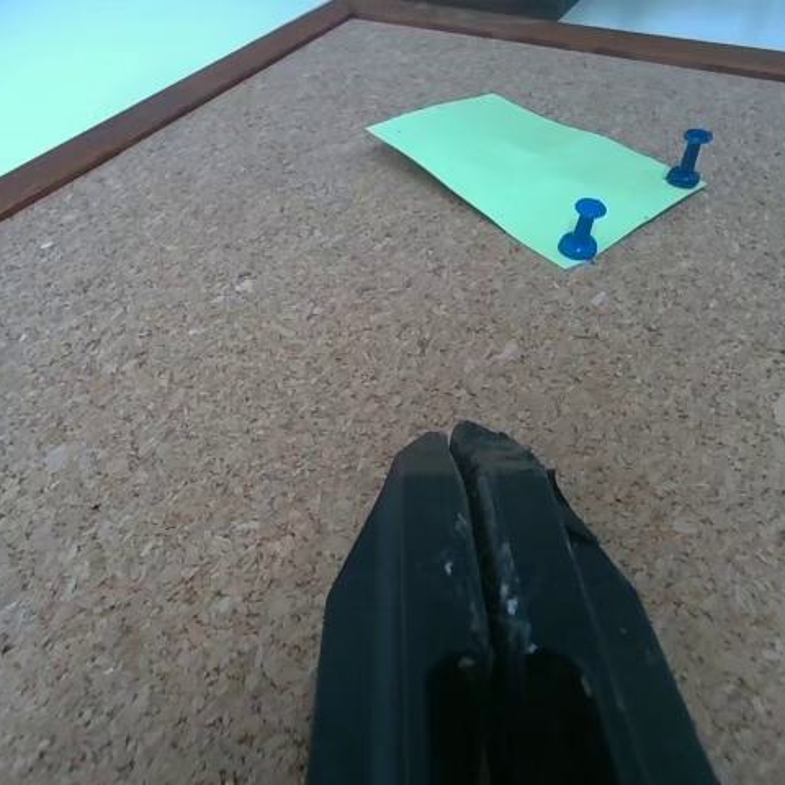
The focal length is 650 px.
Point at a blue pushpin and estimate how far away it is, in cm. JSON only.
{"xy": [576, 244], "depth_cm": 14.5}
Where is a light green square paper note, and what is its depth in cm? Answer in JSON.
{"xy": [519, 164], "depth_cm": 17.3}
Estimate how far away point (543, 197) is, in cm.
16.1
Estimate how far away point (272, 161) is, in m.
0.184
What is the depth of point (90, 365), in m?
0.130
